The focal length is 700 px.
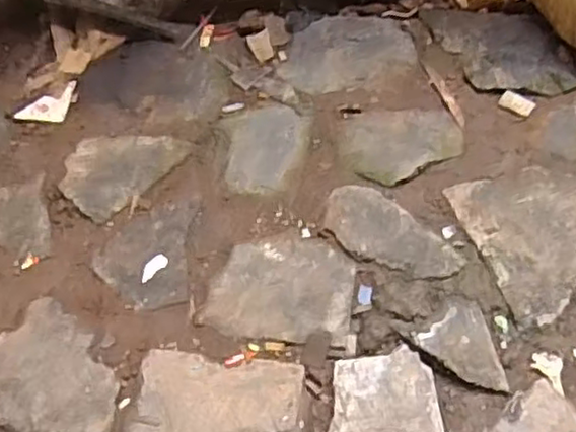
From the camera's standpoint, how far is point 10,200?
0.92 m

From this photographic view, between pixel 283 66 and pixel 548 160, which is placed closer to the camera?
pixel 548 160

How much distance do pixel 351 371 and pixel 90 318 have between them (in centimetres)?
30.5

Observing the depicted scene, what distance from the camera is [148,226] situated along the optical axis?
2.893 feet

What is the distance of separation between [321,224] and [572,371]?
13.10 inches

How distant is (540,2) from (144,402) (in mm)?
781

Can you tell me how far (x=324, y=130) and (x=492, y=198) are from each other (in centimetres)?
24.5

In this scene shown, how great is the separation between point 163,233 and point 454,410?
40.3 centimetres

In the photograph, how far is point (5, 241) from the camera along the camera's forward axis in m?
0.88

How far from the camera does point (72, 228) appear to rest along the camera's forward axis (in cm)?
88.5

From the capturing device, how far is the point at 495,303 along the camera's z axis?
791mm

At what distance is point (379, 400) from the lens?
2.361 ft

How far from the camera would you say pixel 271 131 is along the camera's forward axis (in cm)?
96.3

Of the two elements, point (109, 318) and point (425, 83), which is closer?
point (109, 318)

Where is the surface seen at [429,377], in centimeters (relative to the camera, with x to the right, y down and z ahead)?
(15.1, 17.3, 74.2)

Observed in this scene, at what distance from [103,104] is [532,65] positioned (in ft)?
2.02

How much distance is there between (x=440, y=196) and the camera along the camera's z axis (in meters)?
0.88

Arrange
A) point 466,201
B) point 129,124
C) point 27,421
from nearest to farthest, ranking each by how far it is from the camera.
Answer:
1. point 27,421
2. point 466,201
3. point 129,124

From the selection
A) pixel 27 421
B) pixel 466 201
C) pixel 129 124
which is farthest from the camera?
pixel 129 124

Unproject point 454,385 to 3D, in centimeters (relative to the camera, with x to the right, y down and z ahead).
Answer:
(18.0, 18.3, 74.7)

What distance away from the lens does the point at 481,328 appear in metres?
0.78

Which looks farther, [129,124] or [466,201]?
[129,124]

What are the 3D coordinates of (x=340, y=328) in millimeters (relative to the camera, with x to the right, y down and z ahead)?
(58, 124, 772)
